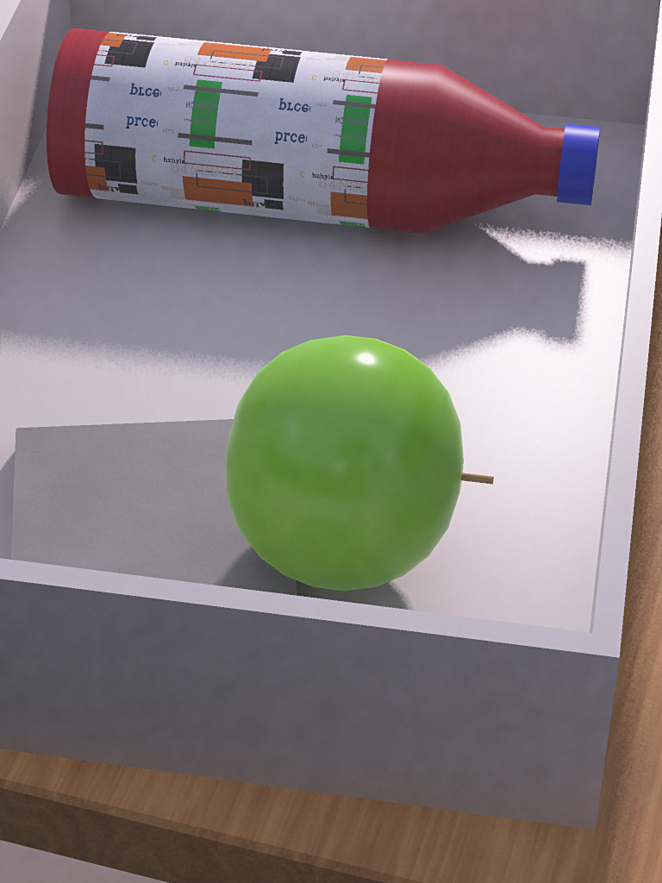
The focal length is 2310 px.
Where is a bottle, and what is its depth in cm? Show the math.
Location: (296, 134)
Edges: (47, 108), (595, 166)
Span in pixels = √((595 - 47)² + (166 - 108)²) = 551 px
True span ≈ 20.8 cm
Distance from the camera = focal length · true span / span in pixels = 2310 · 20.8 / 551 = 87.2 cm
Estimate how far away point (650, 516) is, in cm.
78.8
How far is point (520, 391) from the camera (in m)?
0.832
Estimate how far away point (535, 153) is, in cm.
87.0
